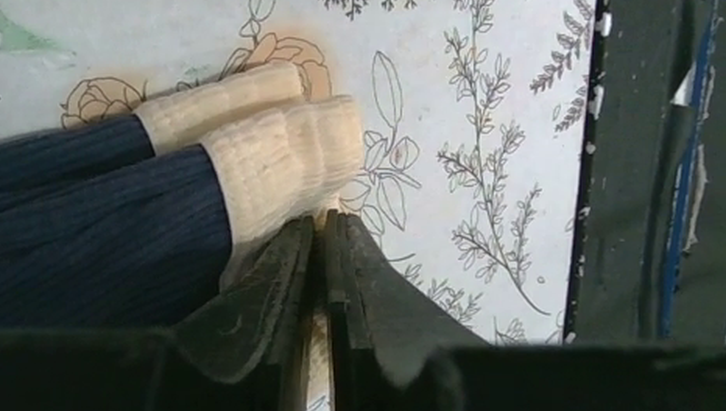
distance from camera to the spot at x=178, y=97:
13.2 centimetres
the spot at x=513, y=41 z-depth:
19.2 centimetres
the spot at x=83, y=77 compared to the spot at x=585, y=302, nearer:
The spot at x=83, y=77
